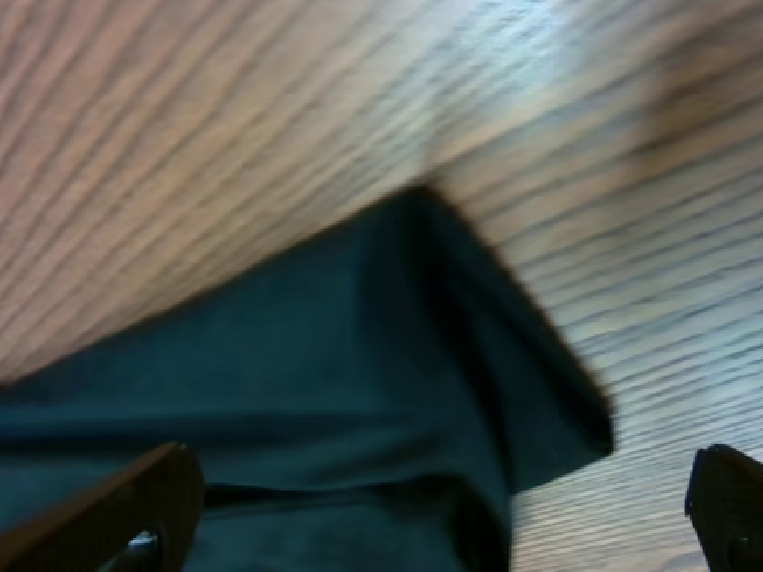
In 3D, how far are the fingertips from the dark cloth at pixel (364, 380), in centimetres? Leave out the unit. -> 9.4
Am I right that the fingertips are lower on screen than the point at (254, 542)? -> no
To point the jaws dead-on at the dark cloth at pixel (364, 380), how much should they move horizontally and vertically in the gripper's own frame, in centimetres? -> 2.9 left, 3.8 down
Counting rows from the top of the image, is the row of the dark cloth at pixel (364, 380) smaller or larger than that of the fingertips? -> smaller
